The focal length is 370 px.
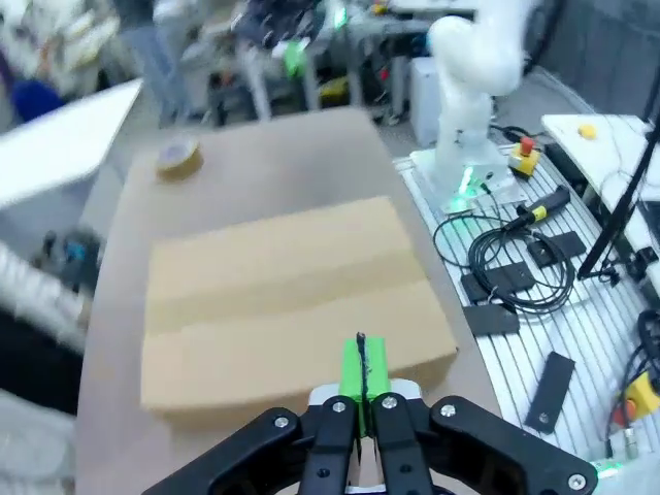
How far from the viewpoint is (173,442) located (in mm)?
422

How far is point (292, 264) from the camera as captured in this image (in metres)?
0.460

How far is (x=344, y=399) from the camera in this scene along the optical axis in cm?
10.6

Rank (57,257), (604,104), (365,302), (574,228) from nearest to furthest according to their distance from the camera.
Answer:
(365,302)
(574,228)
(57,257)
(604,104)

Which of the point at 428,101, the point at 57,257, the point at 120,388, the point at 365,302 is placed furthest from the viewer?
the point at 428,101

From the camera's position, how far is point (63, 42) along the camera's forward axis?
2.581m

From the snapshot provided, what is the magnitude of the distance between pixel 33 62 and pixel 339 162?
4368 millimetres

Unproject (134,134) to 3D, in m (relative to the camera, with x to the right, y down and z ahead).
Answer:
(-1.635, -0.988, 2.758)

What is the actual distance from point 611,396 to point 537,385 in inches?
6.63

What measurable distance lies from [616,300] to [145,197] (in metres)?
1.054

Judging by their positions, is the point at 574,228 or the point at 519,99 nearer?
the point at 574,228

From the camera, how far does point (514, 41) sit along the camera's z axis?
20.85 inches

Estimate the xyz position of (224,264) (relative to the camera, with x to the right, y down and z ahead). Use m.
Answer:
(-0.134, 0.017, 0.469)

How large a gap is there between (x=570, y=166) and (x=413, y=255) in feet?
3.817

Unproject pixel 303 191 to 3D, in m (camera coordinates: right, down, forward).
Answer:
(-0.046, -0.114, 0.702)

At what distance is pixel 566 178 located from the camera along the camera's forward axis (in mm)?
1227

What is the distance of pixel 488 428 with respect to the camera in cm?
8.4

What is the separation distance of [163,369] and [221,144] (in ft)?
1.947

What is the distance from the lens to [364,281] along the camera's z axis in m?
0.438

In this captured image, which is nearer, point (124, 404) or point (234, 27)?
point (234, 27)

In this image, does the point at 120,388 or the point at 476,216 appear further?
the point at 476,216

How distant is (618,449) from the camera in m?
0.420

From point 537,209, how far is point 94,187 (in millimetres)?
2732
